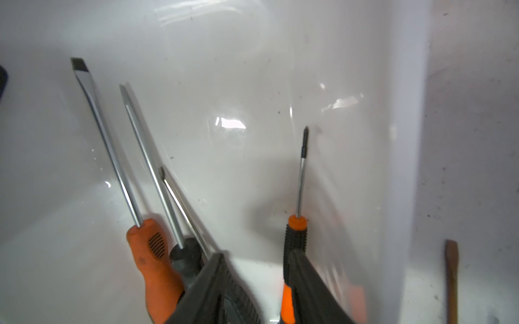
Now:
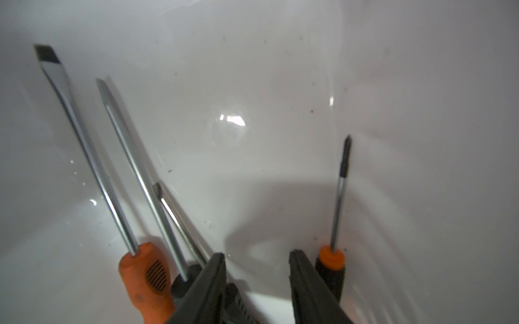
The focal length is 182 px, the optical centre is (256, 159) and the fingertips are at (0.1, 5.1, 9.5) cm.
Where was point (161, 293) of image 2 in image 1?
[160, 259]
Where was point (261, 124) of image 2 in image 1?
[243, 122]
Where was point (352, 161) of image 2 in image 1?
[310, 145]
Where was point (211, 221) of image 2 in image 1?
[204, 200]
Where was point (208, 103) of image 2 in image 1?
[203, 106]
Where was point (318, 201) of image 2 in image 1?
[286, 178]
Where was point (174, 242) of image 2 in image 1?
[174, 217]
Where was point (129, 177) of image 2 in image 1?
[137, 163]
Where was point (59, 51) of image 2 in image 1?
[88, 63]
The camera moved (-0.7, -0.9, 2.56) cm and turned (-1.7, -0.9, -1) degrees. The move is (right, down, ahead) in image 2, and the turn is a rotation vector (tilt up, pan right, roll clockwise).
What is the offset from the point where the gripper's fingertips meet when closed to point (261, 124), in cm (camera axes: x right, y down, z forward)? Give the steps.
Match in image 1: (243, 122)
Lens distortion: small, but non-square pixels can throw off triangulation
Depth by eye ≈ 8.1 cm
Right of the camera = (x - centre x) * depth / focal length = (261 - 256) * 8.1 / 182 = 0.2 cm
Down from the camera = (y - centre y) * depth / focal length = (124 - 159) * 8.1 / 182 = -1.6 cm
From the fingertips = (right, down, depth) - fingertips = (0.2, -1.6, 8.1) - (0.1, 5.1, 9.5) = (0.1, -6.7, -1.4) cm
Is that point where the fingertips would close? no
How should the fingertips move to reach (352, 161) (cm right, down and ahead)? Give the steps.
Match in image 1: (310, 145)
Lens distortion: small
With the camera's turn undone = (310, 145) rotated by (1.7, 0.9, 1) degrees = (314, 140)
Shift in x = 314 - 352 = -38 px
Pixels from centre = 314 - 256 = 58 px
Depth = (focal length * move right - pixels from centre * move ahead) / shift = (182 * (-0.7) - 58 * 2.56) / (-38) = (-127.4 - 148.48) / (-38) = -275.88 / (-38) = 7.3 cm
Right of the camera = (x - centre x) * depth / focal length = (352 - 256) * 7.3 / 182 = 3.9 cm
Down from the camera = (y - centre y) * depth / focal length = (161 - 159) * 7.3 / 182 = 0.1 cm
From the fingertips = (right, down, depth) - fingertips = (3.9, 0.1, 7.3) - (0.1, 5.1, 9.5) = (3.8, -5.0, -2.2) cm
Is that point where the fingertips would close? no
